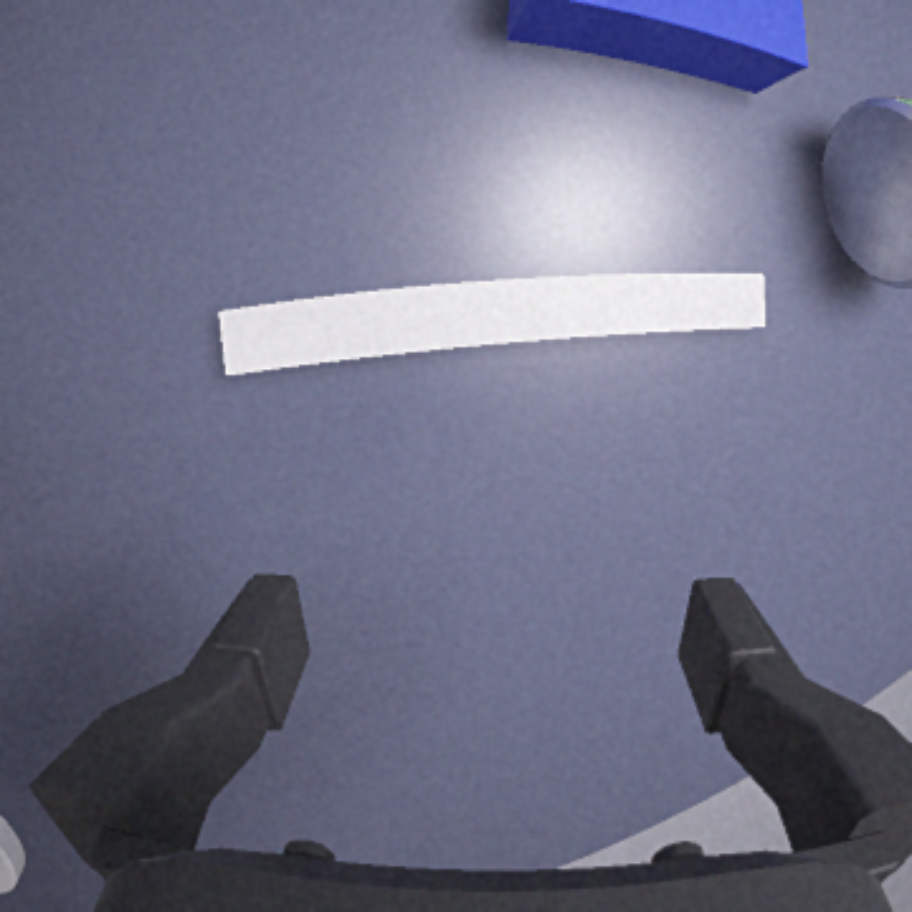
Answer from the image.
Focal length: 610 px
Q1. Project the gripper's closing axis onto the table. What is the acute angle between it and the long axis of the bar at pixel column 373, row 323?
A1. 5 degrees

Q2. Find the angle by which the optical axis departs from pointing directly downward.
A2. 14 degrees

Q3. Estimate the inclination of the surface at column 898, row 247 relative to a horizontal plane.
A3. 90 degrees

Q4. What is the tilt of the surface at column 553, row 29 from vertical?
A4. 0 degrees

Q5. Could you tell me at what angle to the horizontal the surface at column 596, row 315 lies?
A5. 0 degrees

